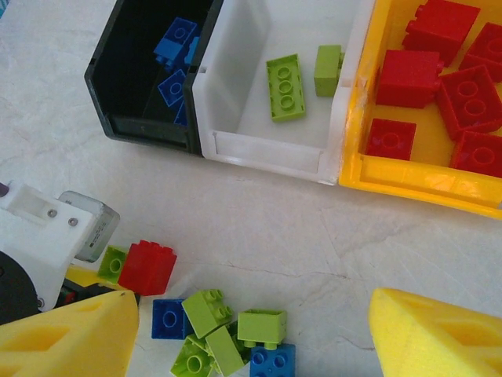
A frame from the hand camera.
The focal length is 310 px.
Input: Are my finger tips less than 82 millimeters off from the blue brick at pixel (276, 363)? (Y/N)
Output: N
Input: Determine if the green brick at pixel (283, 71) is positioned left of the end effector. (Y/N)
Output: N
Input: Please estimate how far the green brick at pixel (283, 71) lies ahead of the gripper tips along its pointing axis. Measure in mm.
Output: 253 millimeters or so.
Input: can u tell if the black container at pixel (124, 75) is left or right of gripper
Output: Left, I think.
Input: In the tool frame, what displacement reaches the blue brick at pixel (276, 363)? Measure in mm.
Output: Move the gripper 20 millimeters to the right, 143 millimeters down and 79 millimeters forward.
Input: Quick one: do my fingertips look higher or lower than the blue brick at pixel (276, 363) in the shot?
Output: In the shot, the fingertips appear higher than the blue brick at pixel (276, 363).
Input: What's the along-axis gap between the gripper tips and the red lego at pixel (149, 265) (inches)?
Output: 5.6 inches or so.
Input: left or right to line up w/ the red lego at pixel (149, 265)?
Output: Left, as far as I can tell.
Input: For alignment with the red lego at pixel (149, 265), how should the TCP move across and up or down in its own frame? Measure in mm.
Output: The in-plane displacement from the gripper axis to the red lego at pixel (149, 265) amounts to 87 millimeters to the left and 104 millimeters down.
